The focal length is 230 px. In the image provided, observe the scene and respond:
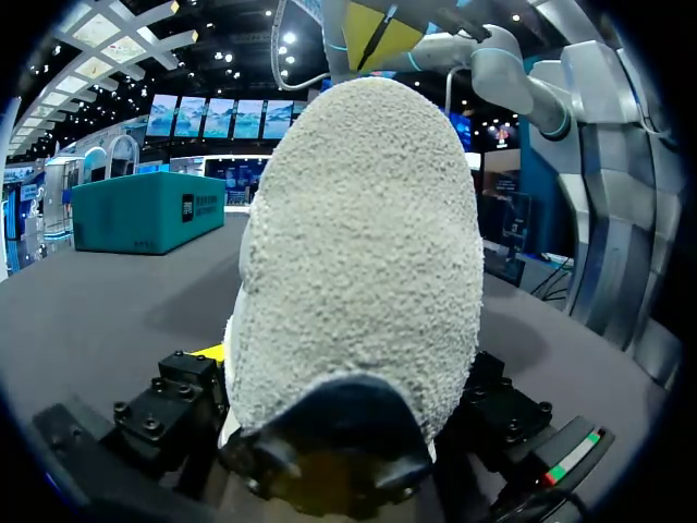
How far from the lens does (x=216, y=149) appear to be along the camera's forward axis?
15.091 feet

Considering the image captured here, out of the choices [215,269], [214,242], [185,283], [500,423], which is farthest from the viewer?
[214,242]

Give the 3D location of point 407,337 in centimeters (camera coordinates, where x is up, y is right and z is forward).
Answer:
(-1.7, 1.5, 4.7)

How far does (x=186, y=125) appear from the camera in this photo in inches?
163.22

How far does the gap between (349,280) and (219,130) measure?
6259 millimetres

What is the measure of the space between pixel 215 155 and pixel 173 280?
19.334ft

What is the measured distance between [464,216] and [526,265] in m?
1.241

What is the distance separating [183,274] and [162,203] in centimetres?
14.4

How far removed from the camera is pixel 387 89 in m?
0.051

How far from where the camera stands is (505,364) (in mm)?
134

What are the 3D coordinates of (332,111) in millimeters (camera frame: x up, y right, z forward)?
(38, -2, 50)

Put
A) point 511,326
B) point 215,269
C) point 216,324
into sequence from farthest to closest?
point 215,269 → point 511,326 → point 216,324

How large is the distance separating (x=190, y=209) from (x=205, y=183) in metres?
0.098

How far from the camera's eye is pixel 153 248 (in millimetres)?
292

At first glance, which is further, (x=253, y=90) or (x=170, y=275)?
(x=253, y=90)

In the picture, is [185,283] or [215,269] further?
[215,269]

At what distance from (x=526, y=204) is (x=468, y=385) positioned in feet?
7.970

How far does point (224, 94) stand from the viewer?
4158mm

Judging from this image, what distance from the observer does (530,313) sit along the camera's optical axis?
8.90 inches

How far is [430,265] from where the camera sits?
4.8 cm

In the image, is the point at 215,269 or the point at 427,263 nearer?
the point at 427,263

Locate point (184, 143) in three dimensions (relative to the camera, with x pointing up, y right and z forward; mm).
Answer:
(2980, -3967, 4280)

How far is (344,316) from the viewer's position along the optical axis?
0.047 metres
